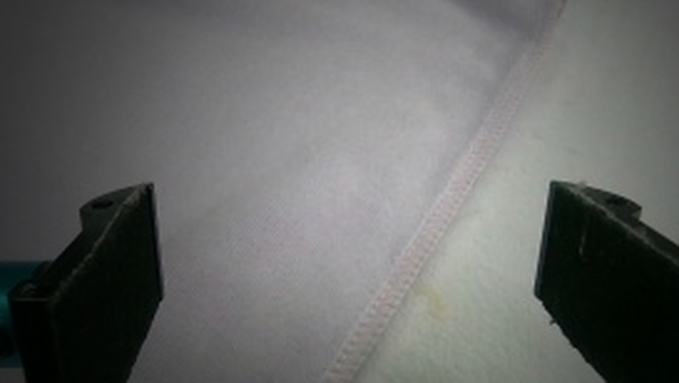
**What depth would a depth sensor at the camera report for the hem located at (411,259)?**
155 millimetres.

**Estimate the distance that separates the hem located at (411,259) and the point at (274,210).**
44 millimetres.

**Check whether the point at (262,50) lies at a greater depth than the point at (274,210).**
Yes.

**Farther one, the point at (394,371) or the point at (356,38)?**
The point at (356,38).

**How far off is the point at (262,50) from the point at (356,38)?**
39 millimetres.

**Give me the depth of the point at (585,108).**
196 millimetres.

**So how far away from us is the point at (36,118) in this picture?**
192 millimetres.

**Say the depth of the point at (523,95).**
201 millimetres.

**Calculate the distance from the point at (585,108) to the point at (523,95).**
21 millimetres.

